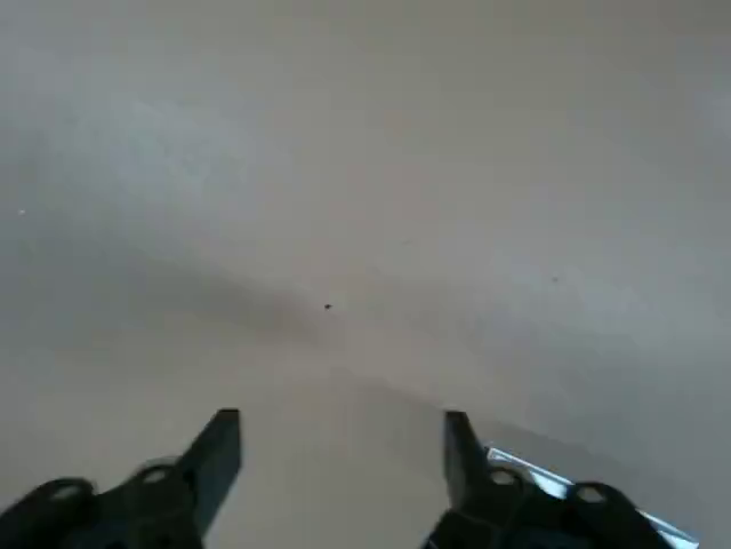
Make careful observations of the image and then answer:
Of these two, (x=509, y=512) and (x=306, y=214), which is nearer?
(x=509, y=512)

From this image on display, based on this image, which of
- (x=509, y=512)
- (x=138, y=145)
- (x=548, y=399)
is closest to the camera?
(x=509, y=512)

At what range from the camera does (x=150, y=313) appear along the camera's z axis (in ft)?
0.88

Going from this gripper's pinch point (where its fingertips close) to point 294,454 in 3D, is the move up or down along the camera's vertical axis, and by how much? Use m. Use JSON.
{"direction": "down", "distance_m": 0.059}

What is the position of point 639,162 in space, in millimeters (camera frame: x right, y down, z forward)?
(166, -72, 268)

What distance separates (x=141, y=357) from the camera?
271 millimetres

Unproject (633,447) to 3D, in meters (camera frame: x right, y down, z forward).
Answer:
(0.173, 0.109, 0.286)

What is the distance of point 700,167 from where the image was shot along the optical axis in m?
0.27

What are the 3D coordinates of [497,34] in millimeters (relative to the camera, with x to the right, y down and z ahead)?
(76, -144, 258)

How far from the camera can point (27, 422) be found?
0.894ft

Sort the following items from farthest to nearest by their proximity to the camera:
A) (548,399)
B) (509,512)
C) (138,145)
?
(548,399) > (138,145) > (509,512)

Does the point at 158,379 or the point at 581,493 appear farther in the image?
the point at 158,379

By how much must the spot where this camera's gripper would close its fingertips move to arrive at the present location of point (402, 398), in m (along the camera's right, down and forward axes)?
(0.030, 0.023, 0.123)

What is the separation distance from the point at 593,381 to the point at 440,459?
110 millimetres

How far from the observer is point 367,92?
0.26 m

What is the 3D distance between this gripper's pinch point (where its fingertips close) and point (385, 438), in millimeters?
136

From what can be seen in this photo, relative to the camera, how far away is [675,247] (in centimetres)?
27.4

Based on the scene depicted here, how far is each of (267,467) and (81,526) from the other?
0.20 meters

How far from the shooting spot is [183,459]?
112 millimetres

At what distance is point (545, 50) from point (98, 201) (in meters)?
0.28

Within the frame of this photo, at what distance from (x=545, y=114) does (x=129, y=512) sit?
10.85 inches

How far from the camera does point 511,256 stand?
0.27 meters

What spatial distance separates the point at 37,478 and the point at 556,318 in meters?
0.34

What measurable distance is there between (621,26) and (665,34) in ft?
0.09

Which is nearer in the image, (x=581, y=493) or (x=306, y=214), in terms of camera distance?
(x=581, y=493)

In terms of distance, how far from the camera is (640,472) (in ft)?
0.94

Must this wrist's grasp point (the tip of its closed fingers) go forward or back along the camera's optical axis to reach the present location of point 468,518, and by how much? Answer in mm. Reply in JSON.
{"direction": "back", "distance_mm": 76}
